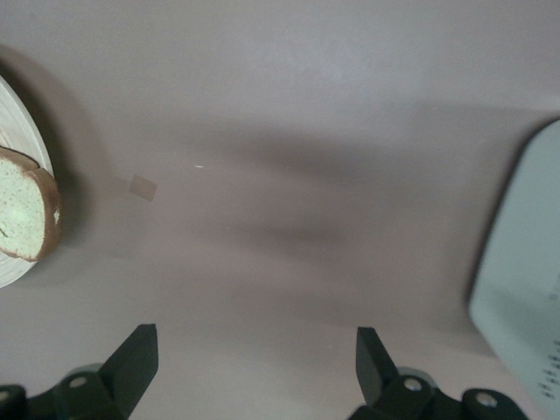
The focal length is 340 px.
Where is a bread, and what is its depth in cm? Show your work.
Location: (30, 196)
Edges: (30, 158), (30, 261)
Size in pixels = 261 - 158 = 103 px
Real size ≈ 10.8 cm
Distance = focal length · real size / size in pixels = 340 · 10.8 / 103 = 35.7 cm
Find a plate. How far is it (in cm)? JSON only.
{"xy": [20, 136], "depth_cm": 35.3}
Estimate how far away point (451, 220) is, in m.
0.37
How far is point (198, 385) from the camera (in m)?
0.47
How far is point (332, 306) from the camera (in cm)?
41.6
